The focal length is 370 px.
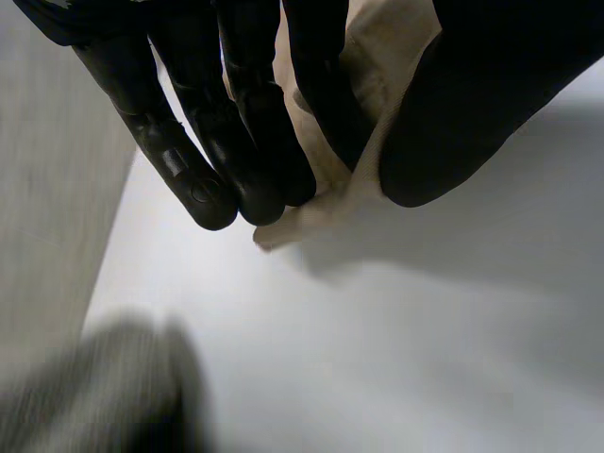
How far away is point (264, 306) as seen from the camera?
21.4cm

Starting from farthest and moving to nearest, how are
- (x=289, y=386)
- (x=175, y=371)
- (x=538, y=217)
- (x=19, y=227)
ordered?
(x=19, y=227), (x=175, y=371), (x=289, y=386), (x=538, y=217)

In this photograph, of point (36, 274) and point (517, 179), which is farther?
point (36, 274)

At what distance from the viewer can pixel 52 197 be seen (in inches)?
17.36

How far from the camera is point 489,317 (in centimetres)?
12.5

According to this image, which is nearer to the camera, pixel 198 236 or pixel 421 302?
pixel 421 302

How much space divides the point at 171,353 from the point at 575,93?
0.930 ft

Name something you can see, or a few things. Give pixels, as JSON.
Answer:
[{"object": "tan cloth", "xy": [377, 57]}]

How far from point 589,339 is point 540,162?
5.8 cm

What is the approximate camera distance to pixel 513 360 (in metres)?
0.116

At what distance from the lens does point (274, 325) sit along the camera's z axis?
0.668ft

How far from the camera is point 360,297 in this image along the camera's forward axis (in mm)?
165

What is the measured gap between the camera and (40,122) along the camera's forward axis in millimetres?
424

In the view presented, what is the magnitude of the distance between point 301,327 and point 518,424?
101 millimetres

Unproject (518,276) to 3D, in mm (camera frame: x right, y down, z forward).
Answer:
(71, 16, 122)

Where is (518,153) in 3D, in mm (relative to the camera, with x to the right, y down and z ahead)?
(77, -27, 131)

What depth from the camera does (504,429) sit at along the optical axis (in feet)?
0.370

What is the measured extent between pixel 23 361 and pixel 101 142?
282 mm
